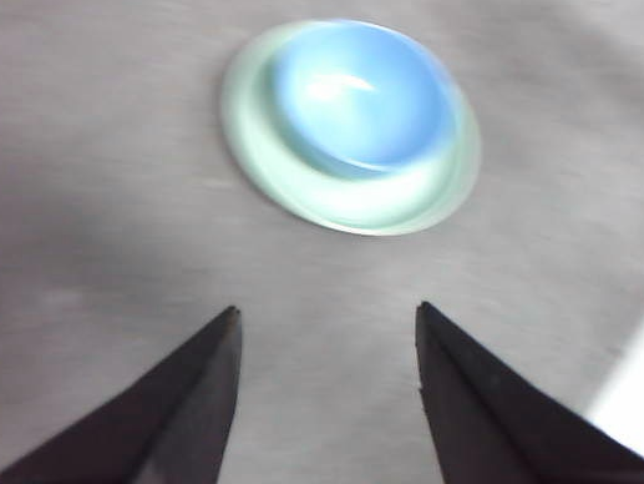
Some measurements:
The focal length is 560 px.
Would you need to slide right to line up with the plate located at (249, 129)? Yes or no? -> no
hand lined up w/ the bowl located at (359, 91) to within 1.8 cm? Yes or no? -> no
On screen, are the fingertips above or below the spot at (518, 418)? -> above
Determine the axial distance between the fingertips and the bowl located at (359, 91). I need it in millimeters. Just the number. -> 378
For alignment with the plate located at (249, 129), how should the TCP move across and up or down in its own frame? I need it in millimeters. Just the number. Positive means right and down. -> -63, 39
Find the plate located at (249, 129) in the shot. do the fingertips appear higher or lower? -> lower
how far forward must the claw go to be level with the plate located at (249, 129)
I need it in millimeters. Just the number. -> 312
